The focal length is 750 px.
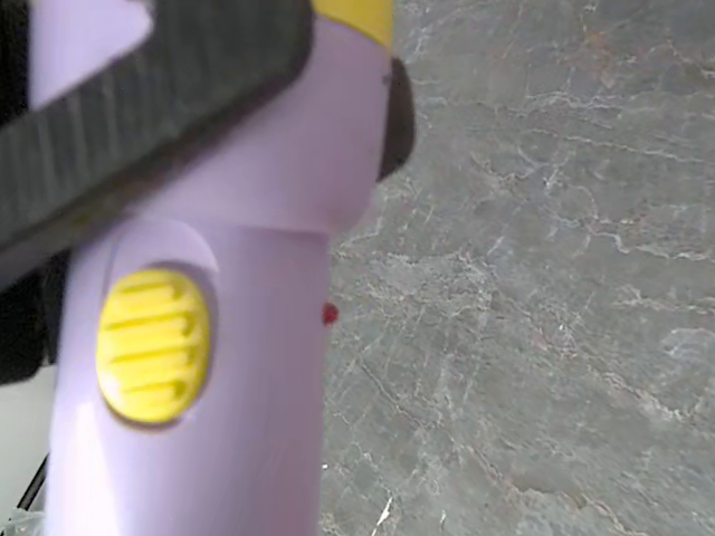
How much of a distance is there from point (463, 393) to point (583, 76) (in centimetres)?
17.1

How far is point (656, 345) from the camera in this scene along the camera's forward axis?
12.14 inches

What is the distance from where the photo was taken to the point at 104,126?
0.080m

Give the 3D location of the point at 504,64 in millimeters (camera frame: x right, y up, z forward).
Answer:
(89, 113, 456)

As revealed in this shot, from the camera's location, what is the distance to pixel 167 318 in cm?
8.5

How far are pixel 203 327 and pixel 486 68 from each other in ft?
1.354

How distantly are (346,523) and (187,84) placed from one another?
1.156ft

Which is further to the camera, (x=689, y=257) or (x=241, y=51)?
(x=689, y=257)

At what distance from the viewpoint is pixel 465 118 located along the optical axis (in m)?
0.464

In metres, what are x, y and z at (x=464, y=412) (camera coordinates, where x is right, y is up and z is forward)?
(0.054, -0.068, 0.370)

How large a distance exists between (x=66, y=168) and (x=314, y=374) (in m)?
0.035

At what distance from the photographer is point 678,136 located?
1.125 ft

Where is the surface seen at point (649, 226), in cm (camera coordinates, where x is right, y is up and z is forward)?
(13.3, 1.7, 33.5)

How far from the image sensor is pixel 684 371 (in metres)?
0.294

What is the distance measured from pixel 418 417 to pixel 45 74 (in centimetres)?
32.4

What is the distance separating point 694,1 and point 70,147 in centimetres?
36.5

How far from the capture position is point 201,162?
0.279 feet

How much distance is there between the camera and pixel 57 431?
88 mm

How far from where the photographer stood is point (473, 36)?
49.1cm
